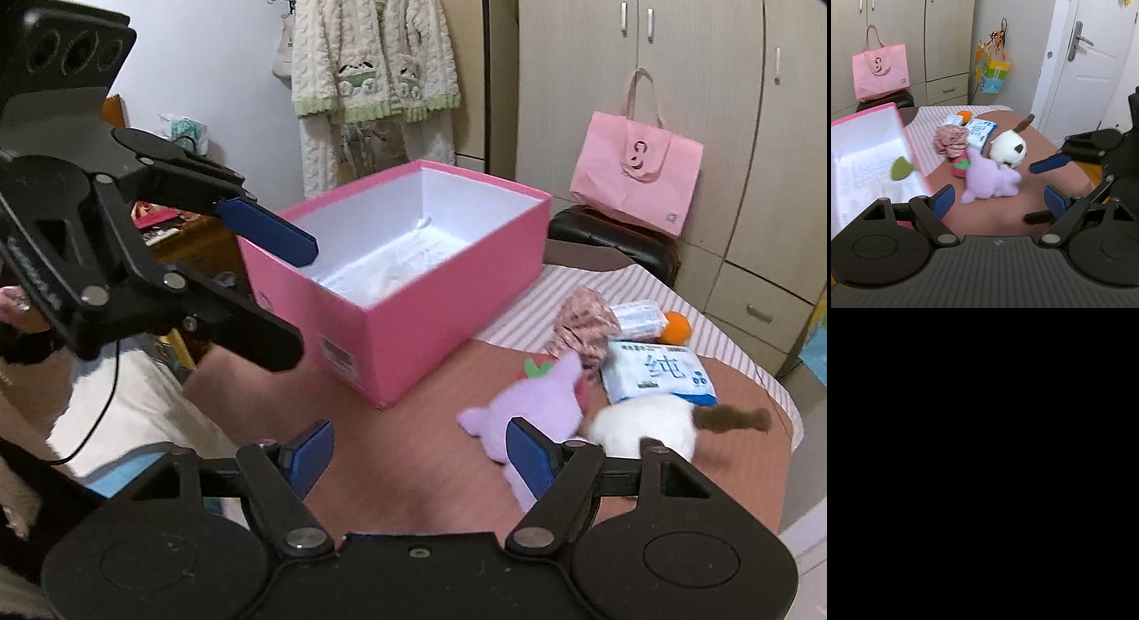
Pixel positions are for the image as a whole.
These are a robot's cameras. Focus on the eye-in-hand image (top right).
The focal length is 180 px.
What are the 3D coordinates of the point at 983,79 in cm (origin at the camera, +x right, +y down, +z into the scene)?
(-1.0, -39.8, 88.7)

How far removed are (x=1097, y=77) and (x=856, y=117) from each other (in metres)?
1.262

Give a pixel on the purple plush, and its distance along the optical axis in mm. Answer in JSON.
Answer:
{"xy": [989, 180], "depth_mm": 295}

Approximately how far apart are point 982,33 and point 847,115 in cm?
100.7

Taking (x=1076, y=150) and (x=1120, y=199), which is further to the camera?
(x=1076, y=150)

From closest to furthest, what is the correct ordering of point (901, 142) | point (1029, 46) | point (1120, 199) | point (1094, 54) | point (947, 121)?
1. point (1120, 199)
2. point (901, 142)
3. point (947, 121)
4. point (1029, 46)
5. point (1094, 54)

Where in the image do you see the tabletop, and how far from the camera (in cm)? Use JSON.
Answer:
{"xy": [1028, 209], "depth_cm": 32.2}

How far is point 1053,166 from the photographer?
217 mm

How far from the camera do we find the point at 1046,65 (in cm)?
68.9

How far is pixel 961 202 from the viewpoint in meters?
0.320

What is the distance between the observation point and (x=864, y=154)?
1.212ft

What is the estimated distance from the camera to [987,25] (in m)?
0.885

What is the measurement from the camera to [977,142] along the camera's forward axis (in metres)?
0.418

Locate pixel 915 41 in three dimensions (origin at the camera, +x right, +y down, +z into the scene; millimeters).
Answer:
(-426, -655, 832)

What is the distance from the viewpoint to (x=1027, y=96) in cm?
83.2

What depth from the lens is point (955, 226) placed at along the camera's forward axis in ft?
0.935

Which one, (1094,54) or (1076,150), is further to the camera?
(1094,54)

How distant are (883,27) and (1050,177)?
1055 millimetres

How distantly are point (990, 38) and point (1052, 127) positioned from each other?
66.4 cm
